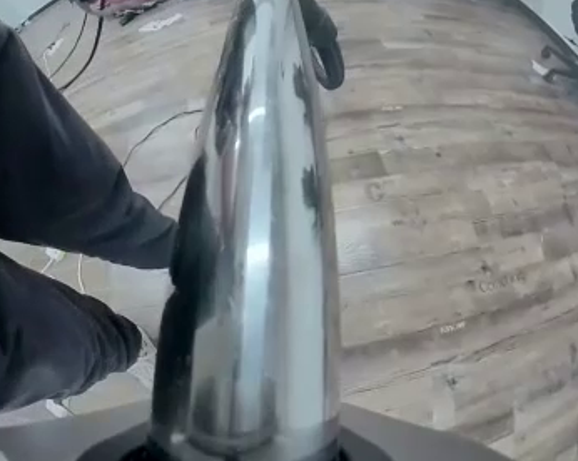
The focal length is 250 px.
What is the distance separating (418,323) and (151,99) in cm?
136.2

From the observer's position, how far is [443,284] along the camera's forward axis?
0.693m

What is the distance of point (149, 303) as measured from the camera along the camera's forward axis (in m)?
0.699

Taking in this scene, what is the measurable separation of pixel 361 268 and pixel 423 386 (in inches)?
14.57

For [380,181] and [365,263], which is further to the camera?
[380,181]

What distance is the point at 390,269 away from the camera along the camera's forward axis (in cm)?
71.2

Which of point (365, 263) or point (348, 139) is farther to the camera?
point (348, 139)

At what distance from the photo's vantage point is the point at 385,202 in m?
0.791

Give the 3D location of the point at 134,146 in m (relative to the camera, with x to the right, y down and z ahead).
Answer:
(-0.623, -0.370, 0.920)

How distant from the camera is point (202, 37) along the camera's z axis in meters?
1.198

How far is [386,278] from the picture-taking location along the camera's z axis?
703 millimetres

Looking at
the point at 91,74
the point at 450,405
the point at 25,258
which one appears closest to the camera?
the point at 450,405

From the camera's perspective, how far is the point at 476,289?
686 millimetres

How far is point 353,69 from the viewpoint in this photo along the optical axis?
3.394ft

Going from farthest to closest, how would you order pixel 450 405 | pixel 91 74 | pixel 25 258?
pixel 91 74, pixel 25 258, pixel 450 405

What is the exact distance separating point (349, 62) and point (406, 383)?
48.25 inches

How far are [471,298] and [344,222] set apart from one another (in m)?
0.442

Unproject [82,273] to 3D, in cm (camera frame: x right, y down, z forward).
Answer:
(-75.5, 14.0, 73.6)

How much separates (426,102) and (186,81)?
1035 mm

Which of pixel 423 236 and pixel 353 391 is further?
pixel 423 236

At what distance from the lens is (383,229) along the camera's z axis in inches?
29.85

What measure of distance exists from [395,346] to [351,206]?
421 mm

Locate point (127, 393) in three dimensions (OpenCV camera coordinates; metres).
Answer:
(-0.505, 0.520, 0.603)
